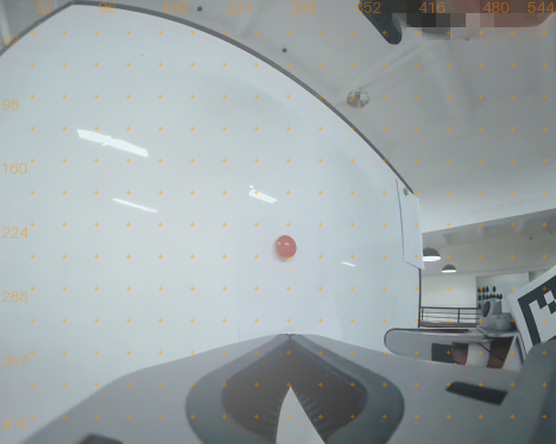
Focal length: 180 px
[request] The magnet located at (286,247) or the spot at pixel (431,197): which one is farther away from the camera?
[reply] spot at pixel (431,197)
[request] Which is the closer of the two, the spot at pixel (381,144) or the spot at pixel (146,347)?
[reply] spot at pixel (146,347)
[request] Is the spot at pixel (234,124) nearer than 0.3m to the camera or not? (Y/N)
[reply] Y
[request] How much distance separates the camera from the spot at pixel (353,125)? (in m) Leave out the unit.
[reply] 0.446
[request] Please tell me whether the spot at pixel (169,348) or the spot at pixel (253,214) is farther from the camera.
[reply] spot at pixel (253,214)
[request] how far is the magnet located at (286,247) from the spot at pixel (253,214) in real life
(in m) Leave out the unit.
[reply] 0.059
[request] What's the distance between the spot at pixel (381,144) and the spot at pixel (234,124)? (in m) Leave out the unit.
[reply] 2.517
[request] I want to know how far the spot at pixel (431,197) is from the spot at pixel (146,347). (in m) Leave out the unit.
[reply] 3.182
